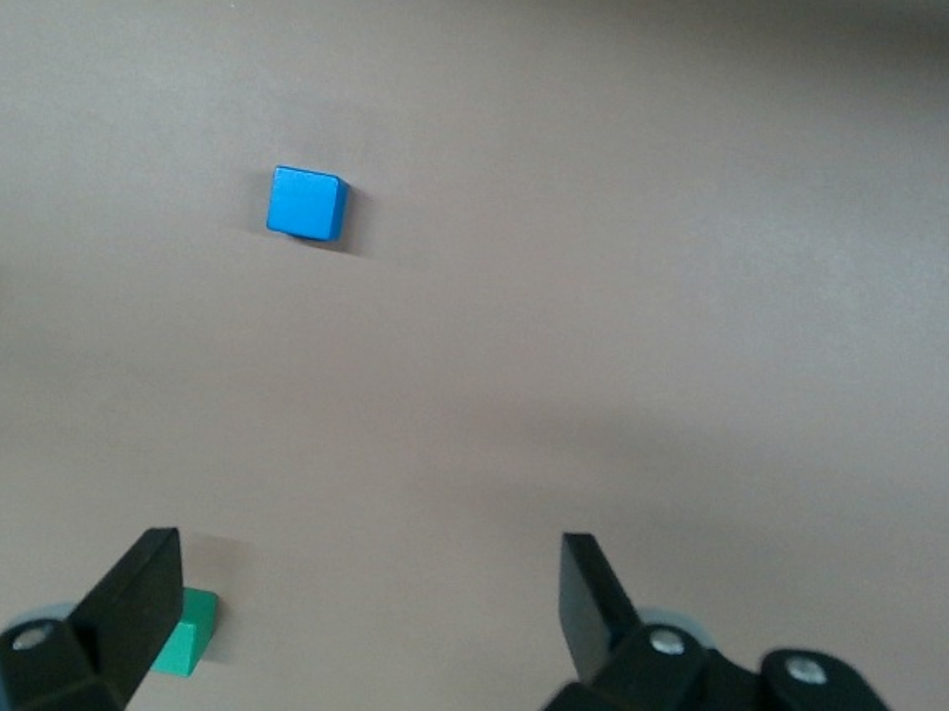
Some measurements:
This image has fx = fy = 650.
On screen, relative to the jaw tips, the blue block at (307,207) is higher.
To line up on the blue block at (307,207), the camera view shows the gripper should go up.
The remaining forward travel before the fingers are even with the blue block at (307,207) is 0.340 meters.
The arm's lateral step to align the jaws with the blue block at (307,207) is 0.072 meters to the left.
